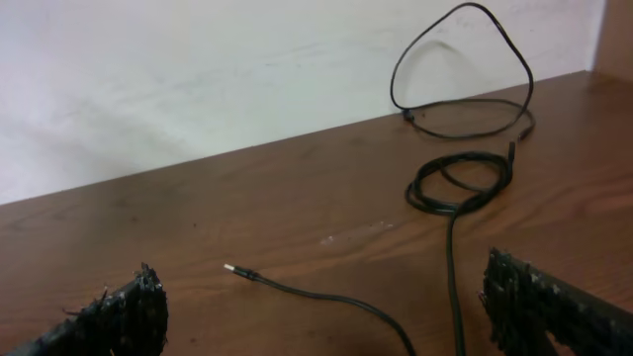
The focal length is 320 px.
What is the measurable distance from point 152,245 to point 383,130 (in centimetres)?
40.4

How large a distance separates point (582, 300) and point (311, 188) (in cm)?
39.7

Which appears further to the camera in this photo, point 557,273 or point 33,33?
point 33,33

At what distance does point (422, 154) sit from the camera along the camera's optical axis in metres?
0.47

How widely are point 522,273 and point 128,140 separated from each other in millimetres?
671

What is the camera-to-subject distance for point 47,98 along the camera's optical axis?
21.90 inches

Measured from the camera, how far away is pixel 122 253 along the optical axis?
0.42 m

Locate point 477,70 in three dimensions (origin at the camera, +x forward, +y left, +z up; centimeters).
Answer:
(59.0, -30.3, 19.6)

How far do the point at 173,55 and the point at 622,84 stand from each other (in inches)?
29.22

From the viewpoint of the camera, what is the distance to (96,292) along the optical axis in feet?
1.20

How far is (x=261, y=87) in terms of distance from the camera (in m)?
0.58

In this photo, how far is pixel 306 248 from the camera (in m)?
0.35

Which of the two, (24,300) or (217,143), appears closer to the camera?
(24,300)

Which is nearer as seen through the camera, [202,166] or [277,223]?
[277,223]

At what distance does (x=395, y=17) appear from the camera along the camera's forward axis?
534 millimetres

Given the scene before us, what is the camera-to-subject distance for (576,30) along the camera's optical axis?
566 mm

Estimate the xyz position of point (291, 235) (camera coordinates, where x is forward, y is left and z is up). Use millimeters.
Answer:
(378, 26, -70)

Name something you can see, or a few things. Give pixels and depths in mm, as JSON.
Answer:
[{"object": "white wall", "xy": [198, 68], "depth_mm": 551}, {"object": "plug", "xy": [237, 271], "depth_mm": 343}, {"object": "coil", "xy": [463, 182], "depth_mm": 391}]
